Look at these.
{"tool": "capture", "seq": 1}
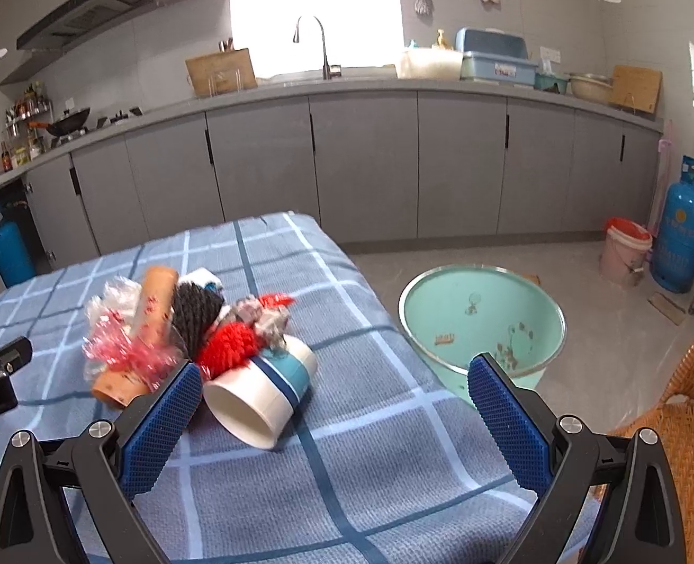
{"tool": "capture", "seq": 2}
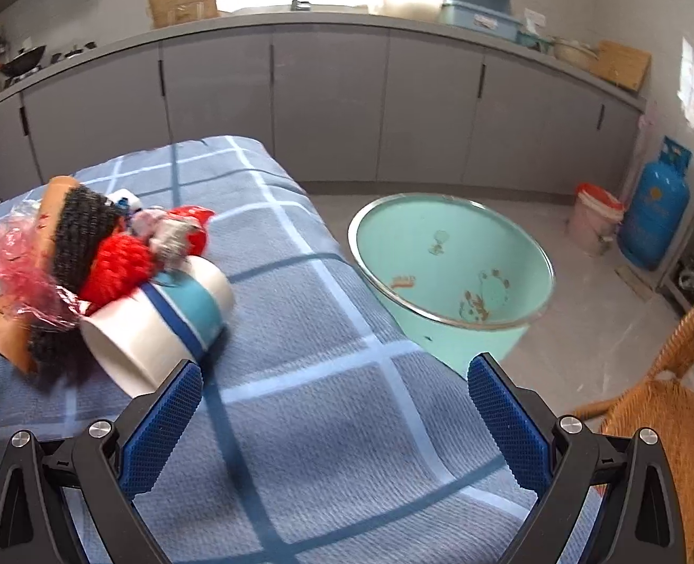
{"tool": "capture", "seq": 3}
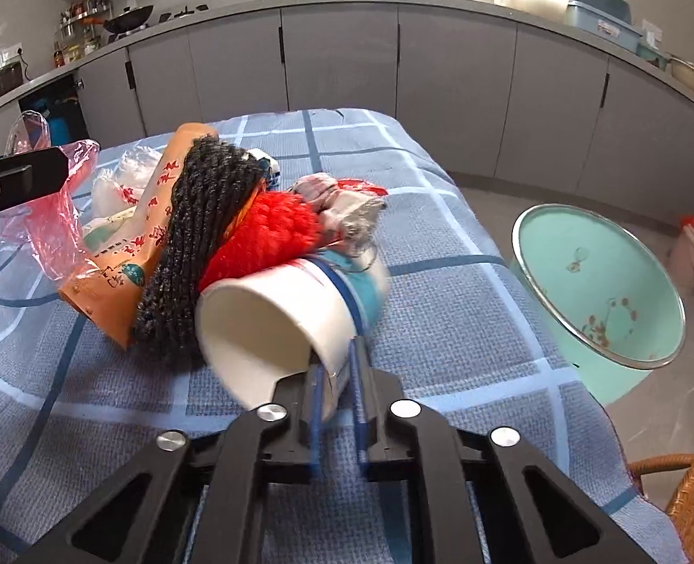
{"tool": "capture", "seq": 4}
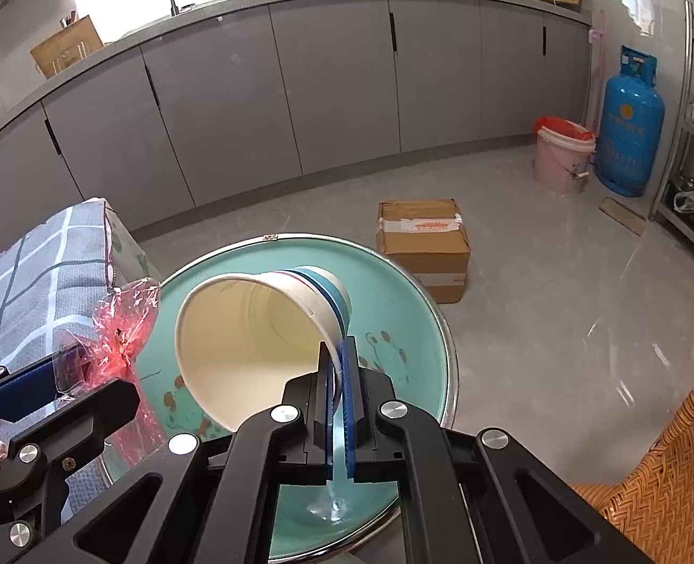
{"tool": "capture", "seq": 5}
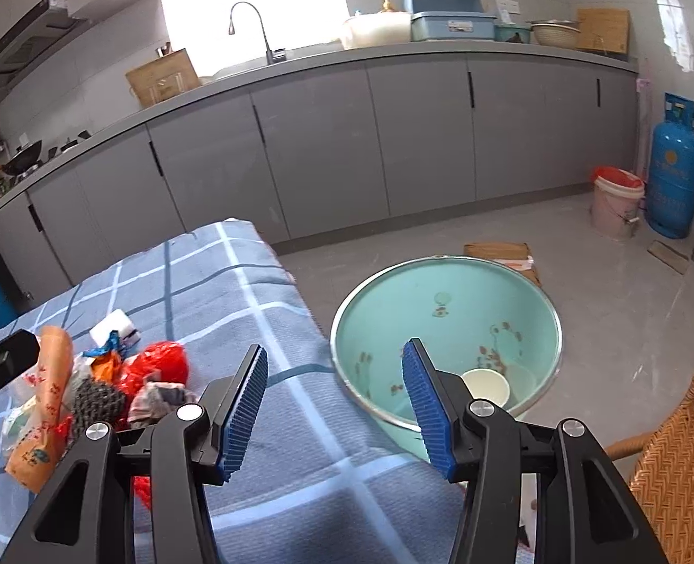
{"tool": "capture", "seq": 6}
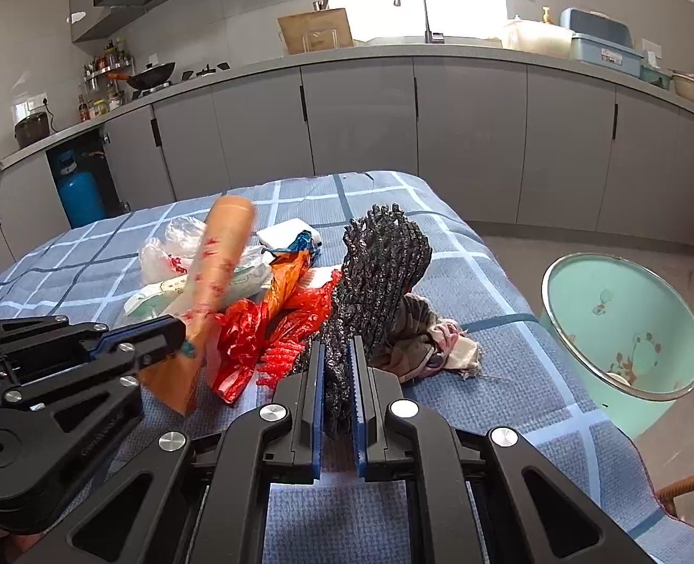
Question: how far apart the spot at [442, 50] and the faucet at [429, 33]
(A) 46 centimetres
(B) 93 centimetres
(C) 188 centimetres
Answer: A

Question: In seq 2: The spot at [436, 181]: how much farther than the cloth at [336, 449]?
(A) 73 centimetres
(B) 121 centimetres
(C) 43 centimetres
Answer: B

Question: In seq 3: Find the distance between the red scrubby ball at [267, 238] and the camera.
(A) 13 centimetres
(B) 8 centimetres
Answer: A

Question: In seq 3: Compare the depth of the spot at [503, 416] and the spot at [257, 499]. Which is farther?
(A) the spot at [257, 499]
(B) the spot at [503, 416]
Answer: B

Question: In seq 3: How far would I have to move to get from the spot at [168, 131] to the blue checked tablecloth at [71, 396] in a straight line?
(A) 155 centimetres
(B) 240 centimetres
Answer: A

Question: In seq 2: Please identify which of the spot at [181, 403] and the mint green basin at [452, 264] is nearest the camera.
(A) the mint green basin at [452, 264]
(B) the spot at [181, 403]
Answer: B

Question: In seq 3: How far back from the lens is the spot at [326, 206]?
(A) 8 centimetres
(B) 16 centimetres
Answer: B

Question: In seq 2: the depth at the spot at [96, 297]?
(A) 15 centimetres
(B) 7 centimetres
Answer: A

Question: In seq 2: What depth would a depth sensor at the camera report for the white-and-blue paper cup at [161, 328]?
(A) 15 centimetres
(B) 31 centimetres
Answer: A

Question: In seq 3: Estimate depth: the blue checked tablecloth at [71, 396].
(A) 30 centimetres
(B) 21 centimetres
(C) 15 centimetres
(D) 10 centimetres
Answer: C

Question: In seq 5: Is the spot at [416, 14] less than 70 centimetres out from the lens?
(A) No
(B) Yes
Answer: A

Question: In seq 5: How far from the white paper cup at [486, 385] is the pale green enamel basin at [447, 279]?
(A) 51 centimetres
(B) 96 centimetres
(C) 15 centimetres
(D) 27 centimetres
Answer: C

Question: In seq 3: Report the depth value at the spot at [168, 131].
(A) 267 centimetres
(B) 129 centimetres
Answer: B

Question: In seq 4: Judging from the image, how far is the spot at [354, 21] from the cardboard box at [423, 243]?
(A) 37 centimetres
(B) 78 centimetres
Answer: B

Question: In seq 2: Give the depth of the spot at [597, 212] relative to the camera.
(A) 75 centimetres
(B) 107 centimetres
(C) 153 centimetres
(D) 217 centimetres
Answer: B

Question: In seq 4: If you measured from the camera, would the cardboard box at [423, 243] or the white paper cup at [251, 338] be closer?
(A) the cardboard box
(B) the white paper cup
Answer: B

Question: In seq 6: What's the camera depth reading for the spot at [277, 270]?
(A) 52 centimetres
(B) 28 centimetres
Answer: B

